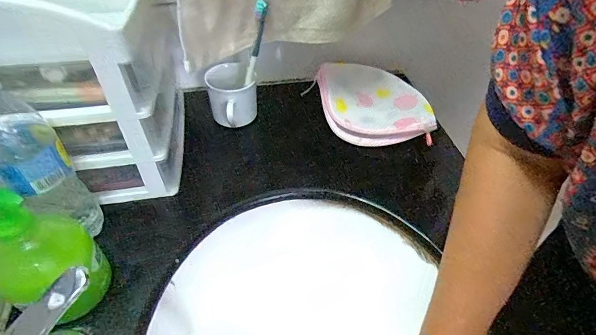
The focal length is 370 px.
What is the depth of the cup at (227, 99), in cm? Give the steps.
Edges: (231, 62), (231, 128)
Actual size ~ 10.3 cm
Apparent size = 128 - 62 = 66 px
Depth = focal length * actual size / apparent size = 370 * 10.3 / 66 = 57.7 cm
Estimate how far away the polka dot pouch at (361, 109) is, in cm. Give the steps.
Edges: (305, 90), (437, 128)
Actual size ~ 22.1 cm
Apparent size = sqrt((437 - 305)**2 + (128 - 90)**2) = 137 px
Depth = focal length * actual size / apparent size = 370 * 22.1 / 137 = 59.7 cm
